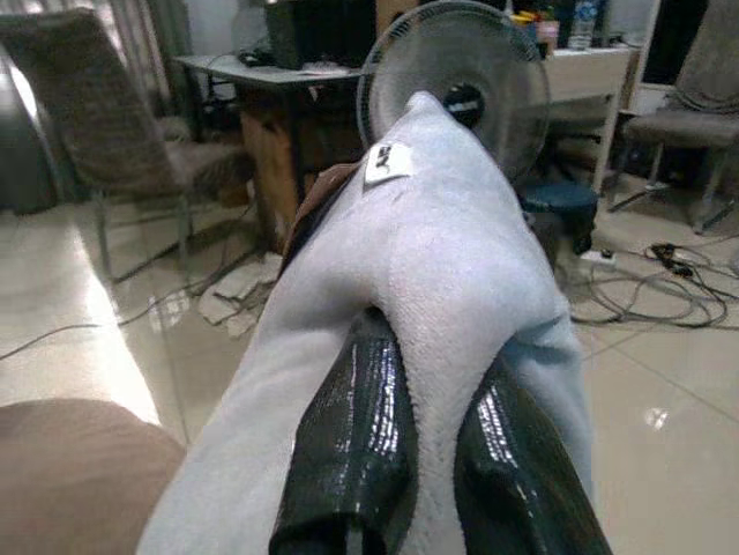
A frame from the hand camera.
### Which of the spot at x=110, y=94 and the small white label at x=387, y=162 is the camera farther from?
the spot at x=110, y=94

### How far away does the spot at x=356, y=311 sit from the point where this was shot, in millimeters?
98 mm

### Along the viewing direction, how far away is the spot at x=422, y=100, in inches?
7.9 in

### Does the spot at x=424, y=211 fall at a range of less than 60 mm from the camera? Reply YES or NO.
NO

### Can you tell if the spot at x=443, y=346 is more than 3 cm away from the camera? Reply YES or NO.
YES

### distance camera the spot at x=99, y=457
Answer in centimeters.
52.3 cm

